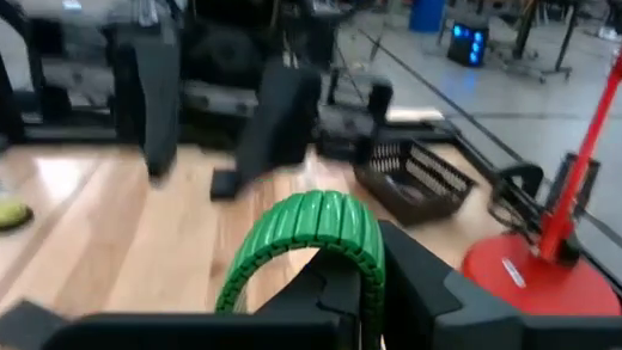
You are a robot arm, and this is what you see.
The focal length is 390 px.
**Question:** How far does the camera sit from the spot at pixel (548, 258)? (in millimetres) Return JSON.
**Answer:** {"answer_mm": 346}

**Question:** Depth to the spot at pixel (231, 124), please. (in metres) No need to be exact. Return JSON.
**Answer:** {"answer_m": 0.22}

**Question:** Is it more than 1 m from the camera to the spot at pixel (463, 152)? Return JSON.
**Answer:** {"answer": false}

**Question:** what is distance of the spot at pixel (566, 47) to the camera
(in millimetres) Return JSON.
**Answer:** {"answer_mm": 4977}

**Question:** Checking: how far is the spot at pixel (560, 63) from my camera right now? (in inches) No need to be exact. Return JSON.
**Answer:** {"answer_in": 188}

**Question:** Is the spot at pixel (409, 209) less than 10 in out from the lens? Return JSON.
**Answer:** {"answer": false}

